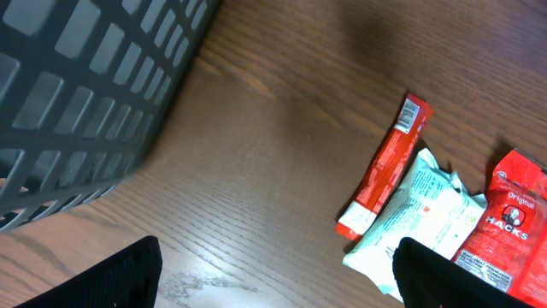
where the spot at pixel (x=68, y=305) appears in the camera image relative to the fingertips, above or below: Below
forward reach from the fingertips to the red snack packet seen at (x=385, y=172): 163 mm
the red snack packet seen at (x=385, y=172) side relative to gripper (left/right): Right
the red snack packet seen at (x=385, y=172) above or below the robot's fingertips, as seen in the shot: Above
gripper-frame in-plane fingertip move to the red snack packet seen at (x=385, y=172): 106 mm to the right and 62 mm down
